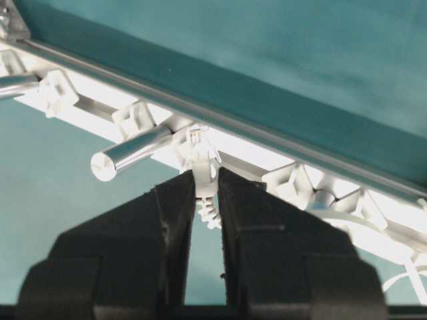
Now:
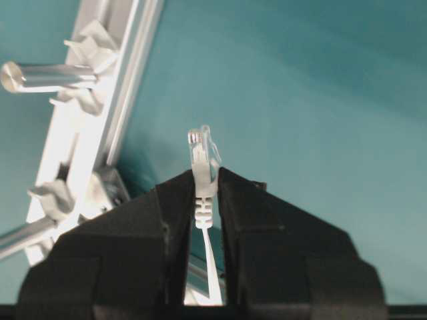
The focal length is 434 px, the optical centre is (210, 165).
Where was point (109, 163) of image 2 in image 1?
out of view
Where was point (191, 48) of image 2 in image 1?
out of view
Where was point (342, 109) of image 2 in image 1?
out of view
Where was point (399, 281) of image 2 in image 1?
[262, 39]
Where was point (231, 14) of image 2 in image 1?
out of view
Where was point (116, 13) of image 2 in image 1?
out of view
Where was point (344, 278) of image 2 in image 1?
on the gripper
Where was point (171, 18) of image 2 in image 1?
out of view
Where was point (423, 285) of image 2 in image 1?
[283, 38]
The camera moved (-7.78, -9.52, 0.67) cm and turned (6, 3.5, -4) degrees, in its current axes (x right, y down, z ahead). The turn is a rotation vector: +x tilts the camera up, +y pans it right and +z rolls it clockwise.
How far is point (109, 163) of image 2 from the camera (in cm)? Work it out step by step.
Same point in image 1: out of view, so can't triangulate
Estimated depth ≈ 24.7 cm
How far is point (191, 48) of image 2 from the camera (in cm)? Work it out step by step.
Same point in image 1: out of view, so can't triangulate
Estimated depth ≈ 23.1 cm
